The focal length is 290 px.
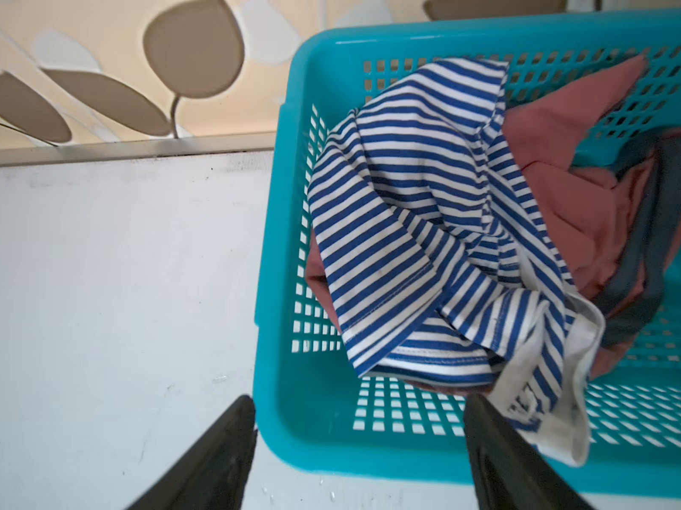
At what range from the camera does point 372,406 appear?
173mm

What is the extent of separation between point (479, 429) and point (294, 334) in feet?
0.382

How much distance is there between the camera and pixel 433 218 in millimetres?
202

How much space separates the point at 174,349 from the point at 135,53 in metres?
0.248

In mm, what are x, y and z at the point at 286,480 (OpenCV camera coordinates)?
(-42, 168, 233)

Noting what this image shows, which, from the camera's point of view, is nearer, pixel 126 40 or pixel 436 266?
pixel 436 266

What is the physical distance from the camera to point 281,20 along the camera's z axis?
0.224 metres

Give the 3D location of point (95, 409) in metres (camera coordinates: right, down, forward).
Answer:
(-0.215, 0.127, 0.268)

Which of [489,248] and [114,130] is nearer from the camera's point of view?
[489,248]

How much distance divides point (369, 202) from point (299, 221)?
0.046 metres

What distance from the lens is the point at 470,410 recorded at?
7.5 centimetres

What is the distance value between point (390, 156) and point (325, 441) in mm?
165

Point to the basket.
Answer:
(470,31)

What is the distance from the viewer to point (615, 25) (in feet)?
0.572

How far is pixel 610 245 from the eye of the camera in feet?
0.684

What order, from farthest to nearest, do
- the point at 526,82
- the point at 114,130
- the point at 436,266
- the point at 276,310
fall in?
the point at 114,130, the point at 526,82, the point at 436,266, the point at 276,310

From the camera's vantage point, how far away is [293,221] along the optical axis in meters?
0.177

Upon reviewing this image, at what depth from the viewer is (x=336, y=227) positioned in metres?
0.178
